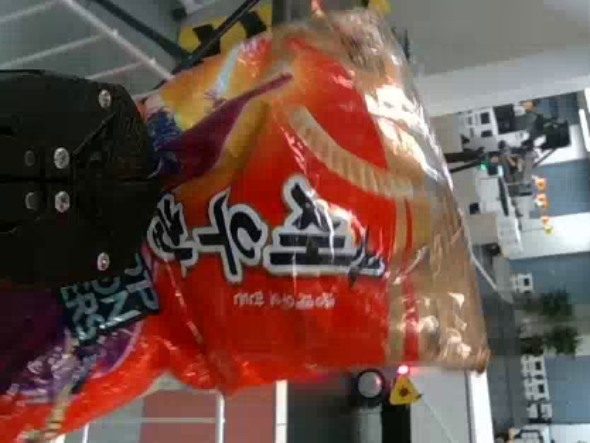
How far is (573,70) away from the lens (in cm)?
22.4

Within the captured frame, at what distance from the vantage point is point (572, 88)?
9.09 inches

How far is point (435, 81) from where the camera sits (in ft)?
0.82

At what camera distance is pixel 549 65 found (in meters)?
0.23

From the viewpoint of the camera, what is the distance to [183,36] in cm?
206.5
